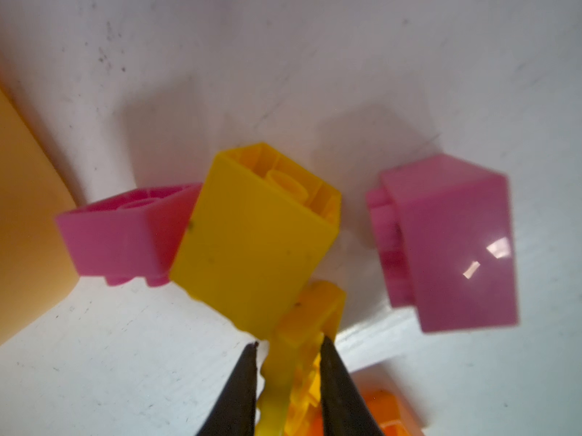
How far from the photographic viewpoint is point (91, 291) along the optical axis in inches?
4.95

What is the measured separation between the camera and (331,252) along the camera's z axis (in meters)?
0.090

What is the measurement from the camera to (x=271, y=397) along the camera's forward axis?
7.7 cm

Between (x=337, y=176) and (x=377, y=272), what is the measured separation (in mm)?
36

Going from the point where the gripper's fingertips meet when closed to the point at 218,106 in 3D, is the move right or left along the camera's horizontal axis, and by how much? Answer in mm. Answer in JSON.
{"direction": "left", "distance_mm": 23}

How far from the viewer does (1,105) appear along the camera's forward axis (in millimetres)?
87

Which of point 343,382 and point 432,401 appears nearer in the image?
point 343,382

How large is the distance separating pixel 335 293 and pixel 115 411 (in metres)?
0.170

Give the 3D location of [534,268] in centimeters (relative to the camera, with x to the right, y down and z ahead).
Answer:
(7.6, 1.5, 7.7)

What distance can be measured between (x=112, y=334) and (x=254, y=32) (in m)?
0.153

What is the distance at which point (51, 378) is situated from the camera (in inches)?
6.35

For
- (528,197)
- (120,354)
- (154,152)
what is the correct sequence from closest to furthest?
(528,197), (154,152), (120,354)

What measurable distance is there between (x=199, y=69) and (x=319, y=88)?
0.130ft

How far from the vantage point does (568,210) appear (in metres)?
0.070

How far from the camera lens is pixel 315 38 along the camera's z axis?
6.9 centimetres

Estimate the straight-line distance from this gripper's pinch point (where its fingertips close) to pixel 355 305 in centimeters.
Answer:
3.2

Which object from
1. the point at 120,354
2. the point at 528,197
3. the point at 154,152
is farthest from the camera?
the point at 120,354

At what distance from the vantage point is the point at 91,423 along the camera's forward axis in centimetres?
16.9

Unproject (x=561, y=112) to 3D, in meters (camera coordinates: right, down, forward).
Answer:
(0.070, -0.025, 0.063)

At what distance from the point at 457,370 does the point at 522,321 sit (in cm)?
2.8

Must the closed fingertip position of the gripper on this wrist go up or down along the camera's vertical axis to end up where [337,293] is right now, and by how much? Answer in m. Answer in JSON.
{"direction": "up", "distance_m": 0.023}

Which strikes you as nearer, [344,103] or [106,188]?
[344,103]

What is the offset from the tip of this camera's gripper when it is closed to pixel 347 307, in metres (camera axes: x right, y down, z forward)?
(0.024, -0.016, 0.001)

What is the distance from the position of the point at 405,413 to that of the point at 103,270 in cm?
11.9

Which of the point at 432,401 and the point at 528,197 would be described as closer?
the point at 528,197

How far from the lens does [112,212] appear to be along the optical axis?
0.216 feet

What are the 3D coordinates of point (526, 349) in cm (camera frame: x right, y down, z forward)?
(8.2, 4.2, 8.5)
